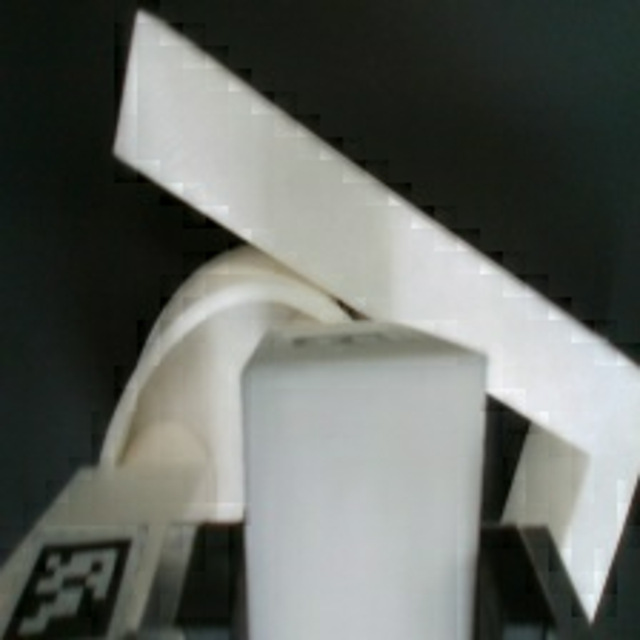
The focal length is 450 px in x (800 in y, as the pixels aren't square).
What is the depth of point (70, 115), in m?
0.137
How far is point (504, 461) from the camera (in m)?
0.179
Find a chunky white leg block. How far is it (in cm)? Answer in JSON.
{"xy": [364, 441], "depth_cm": 6.9}
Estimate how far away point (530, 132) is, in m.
0.158
